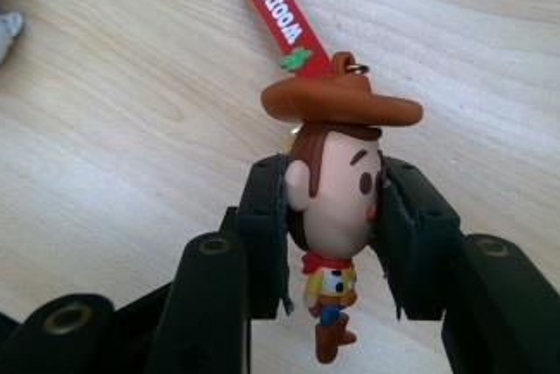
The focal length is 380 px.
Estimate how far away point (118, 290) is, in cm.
19.3
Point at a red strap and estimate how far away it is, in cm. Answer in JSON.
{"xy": [305, 61], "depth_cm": 17.6}
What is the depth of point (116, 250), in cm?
19.3
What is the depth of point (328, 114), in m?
0.087
